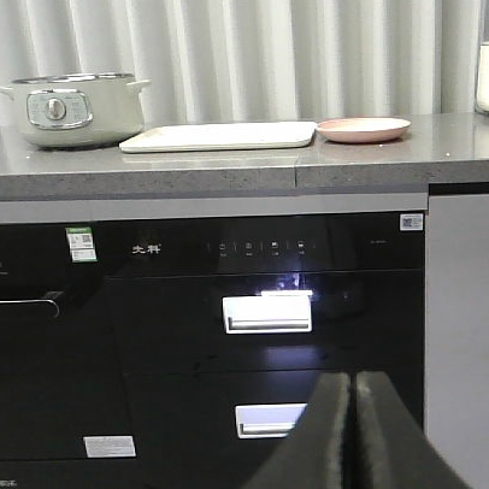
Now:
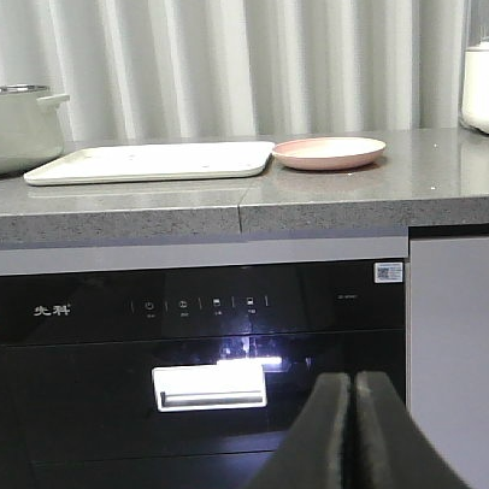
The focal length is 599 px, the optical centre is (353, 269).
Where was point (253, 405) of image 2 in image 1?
[301, 330]
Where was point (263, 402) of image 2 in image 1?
[309, 328]
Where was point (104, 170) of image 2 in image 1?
[180, 142]
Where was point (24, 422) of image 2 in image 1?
[119, 340]
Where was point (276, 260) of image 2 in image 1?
[322, 211]
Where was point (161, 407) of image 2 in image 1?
[228, 330]
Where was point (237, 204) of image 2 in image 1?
[294, 165]
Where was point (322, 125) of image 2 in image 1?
[354, 111]
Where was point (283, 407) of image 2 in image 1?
[325, 332]
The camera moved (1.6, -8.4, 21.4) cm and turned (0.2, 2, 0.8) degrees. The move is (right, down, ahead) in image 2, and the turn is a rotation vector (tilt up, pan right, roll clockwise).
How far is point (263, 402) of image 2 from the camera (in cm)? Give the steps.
Match in image 1: (309, 328)
Lens distortion: small
Without the rotation = (309, 328) rotated by (-0.2, -2, -0.8) degrees = (289, 331)
Shift in y = 331 - 402 = -71 px
Pixels from centre = 331 - 269 = 62 px
Depth = (focal length * move down - pixels from centre * move ahead) / shift = (599 * (-8.4) - 62 * 21.4) / (-71) = (-5031.6 - 1326.8) / (-71) = -6358.4 / (-71) = 89.6 cm
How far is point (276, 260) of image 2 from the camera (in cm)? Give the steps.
Match in image 1: (322, 211)
Lens distortion: small
Without the rotation = (322, 211) rotated by (-0.2, -2, -0.8) degrees = (300, 214)
Shift in y = 214 - 260 = -46 px
Pixels from centre = 214 - 269 = -55 px
Depth = (focal length * move down - pixels from centre * move ahead) / shift = (599 * (-8.4) - (-55) * 21.4) / (-46) = (-5031.6 - (-1177)) / (-46) = -3854.6 / (-46) = 83.8 cm
